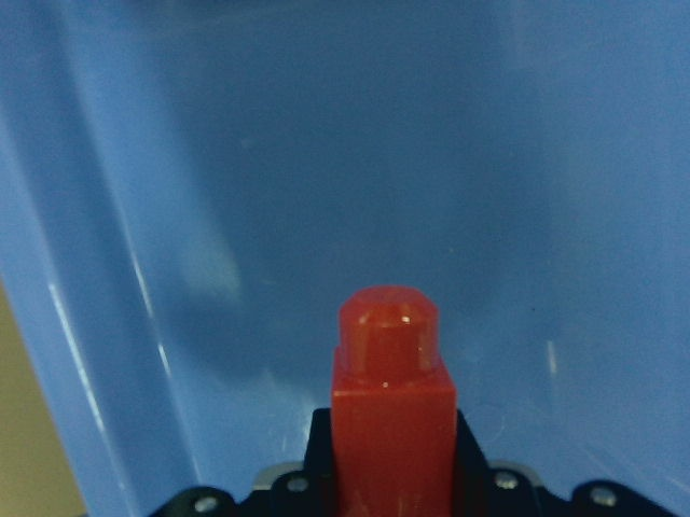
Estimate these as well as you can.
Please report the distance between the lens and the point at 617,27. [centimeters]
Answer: The point at 617,27 sits about 18.1 centimeters away.
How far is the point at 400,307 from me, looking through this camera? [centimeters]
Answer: Approximately 12.5 centimeters.
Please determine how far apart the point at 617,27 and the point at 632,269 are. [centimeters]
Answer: Close to 9.2 centimeters.
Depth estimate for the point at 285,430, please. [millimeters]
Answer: It's 194 millimeters away.
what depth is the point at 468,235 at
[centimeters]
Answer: Approximately 18.8 centimeters.
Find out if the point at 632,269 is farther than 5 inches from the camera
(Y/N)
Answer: Y
